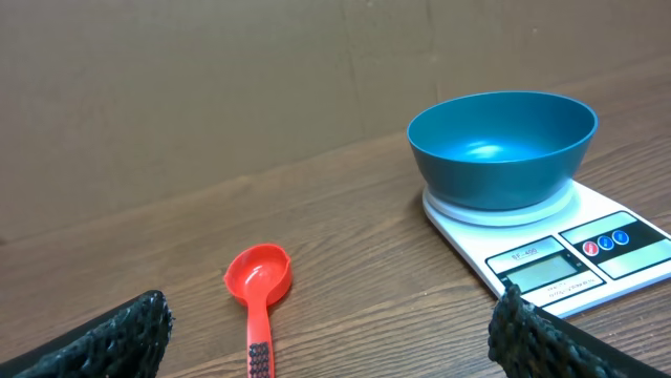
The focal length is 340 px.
Q1. The white scale near (571, 247) would linger in the frame longest under a pan in which direction, right or left?
A1. Right

Q2. With x growing to the right, is centre_x minus the white scale near (571, 247)'s x greater than zero?
A2. No

Q3. Which side of the gripper, right or left, faces away from the red scoop near (257, 277) in the camera image?
A3. Right

Q4. Is the strip of image to the left of the blue bowl near (499, 142) narrower than the strip to its right?
A4. No

Q5. In a 180-degree rotated copy of this photo, is the gripper to the right of the red scoop near (257, 277)?
A5. No

